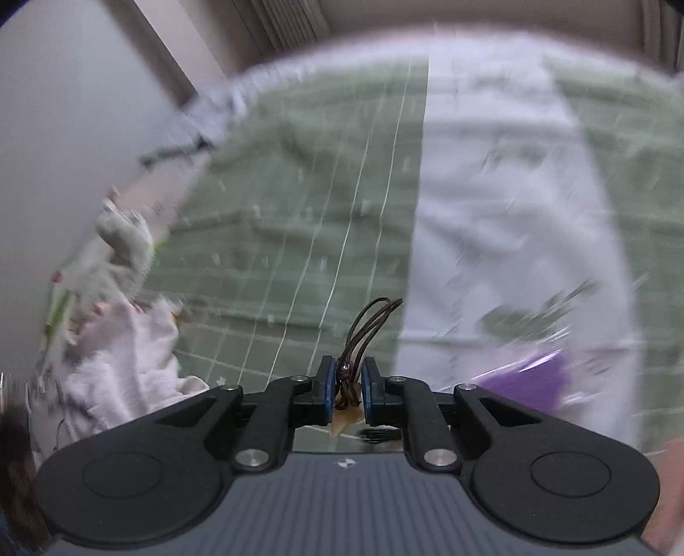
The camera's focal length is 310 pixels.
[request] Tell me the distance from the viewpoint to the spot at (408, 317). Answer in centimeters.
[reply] 37.1
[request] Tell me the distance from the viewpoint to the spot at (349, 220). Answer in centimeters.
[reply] 46.9
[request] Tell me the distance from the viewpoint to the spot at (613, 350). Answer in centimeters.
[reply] 25.9
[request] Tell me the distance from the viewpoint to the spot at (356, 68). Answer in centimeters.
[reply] 73.9
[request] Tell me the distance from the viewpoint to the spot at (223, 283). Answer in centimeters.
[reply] 48.6
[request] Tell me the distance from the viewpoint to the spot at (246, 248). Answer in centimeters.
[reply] 50.5
